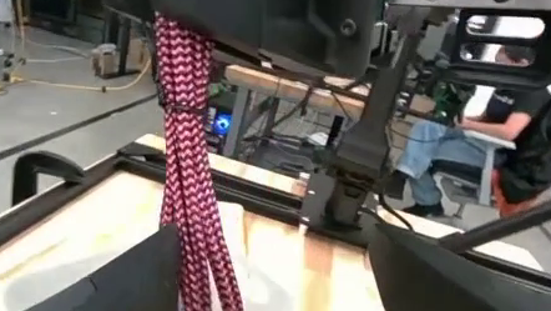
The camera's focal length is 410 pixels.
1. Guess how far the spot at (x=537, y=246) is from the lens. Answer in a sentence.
That's 297 cm.
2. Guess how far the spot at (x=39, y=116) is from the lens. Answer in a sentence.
That's 287 cm.
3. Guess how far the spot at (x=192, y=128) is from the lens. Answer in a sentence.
That's 11 cm.
